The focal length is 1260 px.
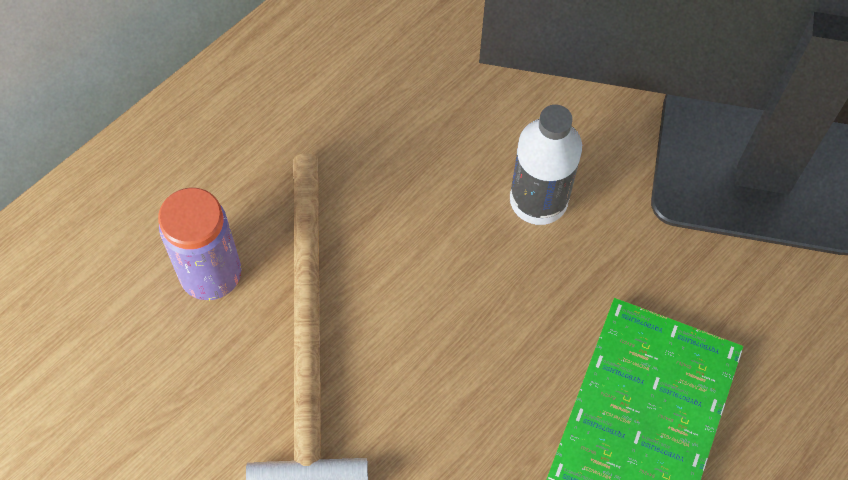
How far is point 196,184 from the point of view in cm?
129.4

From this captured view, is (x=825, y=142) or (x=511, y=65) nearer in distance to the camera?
(x=511, y=65)

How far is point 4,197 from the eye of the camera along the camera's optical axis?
141.0 centimetres

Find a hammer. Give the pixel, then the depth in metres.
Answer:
(307,348), 1.194 metres

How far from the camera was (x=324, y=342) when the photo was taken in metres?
1.224

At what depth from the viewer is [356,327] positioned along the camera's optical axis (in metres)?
1.231

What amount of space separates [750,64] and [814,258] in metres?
0.239

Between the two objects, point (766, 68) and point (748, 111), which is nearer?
point (766, 68)

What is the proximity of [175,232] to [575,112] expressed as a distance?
0.457m

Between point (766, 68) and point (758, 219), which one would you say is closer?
point (766, 68)

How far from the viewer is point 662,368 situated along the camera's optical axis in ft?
3.949

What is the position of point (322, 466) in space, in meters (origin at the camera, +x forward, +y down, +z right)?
(1.146, 0.206, -0.093)

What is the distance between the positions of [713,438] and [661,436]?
0.160ft

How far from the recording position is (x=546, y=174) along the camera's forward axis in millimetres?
1182

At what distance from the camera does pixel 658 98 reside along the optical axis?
1345 mm

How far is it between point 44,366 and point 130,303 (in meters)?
0.101

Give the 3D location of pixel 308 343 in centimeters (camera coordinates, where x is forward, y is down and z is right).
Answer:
(119.6, 9.8, -11.0)

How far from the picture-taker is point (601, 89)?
1.349m
